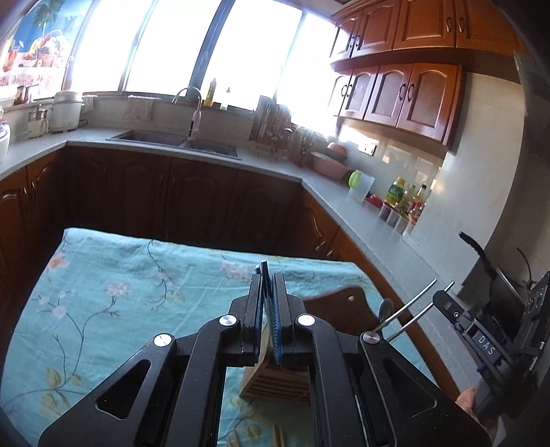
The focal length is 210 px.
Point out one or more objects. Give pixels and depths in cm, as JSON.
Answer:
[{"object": "dark wooden board", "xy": [343, 309], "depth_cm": 19.9}, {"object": "curved faucet", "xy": [195, 124], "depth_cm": 125.1}, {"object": "turquoise flowered tablecloth", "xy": [103, 292], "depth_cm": 26.8}]

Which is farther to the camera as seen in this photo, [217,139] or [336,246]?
[217,139]

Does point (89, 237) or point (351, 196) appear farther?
point (351, 196)

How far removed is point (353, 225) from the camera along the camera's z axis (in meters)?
0.745

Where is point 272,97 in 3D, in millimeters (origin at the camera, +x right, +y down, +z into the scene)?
(61, -1067, 1531)

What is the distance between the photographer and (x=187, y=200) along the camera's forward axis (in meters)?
1.097

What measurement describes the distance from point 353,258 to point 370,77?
1.144 m

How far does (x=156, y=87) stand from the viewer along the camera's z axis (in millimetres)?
1293

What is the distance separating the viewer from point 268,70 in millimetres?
1410

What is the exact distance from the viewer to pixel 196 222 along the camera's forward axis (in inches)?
46.25

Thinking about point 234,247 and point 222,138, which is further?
point 222,138

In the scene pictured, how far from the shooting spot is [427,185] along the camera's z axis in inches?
34.91

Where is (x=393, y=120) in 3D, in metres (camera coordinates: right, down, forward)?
(0.648, -0.527, 0.826)

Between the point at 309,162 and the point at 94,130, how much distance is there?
5.309ft

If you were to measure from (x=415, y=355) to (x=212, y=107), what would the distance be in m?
1.692

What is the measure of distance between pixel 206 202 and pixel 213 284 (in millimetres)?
816

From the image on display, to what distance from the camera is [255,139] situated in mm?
1351

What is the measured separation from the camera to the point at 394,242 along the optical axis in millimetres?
731
